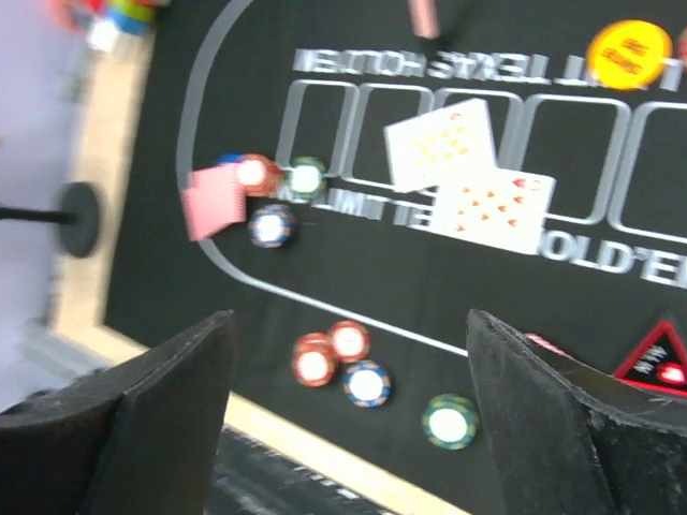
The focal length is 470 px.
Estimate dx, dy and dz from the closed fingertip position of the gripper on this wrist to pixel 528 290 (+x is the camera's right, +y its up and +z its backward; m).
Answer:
(0.146, 0.002, -0.219)

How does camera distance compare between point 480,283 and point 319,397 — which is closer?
point 480,283

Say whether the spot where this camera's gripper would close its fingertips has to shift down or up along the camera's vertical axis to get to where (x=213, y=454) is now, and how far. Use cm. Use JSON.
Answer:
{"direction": "down", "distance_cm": 2.6}

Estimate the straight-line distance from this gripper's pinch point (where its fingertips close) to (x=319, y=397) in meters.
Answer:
0.334

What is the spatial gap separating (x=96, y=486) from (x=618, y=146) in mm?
378

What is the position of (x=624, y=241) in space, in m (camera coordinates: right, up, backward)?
(0.205, 0.011, -0.334)

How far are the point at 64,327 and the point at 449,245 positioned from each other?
58.6 centimetres

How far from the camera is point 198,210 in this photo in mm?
552

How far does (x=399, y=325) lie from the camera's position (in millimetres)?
421

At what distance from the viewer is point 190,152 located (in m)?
0.565

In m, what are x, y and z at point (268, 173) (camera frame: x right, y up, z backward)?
(-0.077, 0.087, -0.487)

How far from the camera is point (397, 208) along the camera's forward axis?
426mm

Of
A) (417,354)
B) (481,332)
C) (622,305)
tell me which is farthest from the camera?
(417,354)

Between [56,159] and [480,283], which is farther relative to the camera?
[56,159]

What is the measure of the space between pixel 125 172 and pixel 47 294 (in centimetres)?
27.8

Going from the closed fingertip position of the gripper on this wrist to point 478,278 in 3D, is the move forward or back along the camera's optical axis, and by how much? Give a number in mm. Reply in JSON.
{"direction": "forward", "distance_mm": 239}

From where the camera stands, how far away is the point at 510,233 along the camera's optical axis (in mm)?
375

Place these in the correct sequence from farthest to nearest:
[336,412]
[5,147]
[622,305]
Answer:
[5,147] > [336,412] > [622,305]

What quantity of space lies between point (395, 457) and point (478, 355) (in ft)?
1.058

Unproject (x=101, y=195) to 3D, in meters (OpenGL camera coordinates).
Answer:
(-0.334, 0.085, -0.650)

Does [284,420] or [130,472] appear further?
[284,420]

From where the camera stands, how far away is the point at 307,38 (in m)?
0.483

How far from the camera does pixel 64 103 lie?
709 millimetres

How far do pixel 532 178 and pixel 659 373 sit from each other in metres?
0.168

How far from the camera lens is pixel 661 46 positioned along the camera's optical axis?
0.323 m

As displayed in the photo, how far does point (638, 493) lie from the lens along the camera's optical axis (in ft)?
0.194

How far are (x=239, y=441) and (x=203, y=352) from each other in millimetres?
439
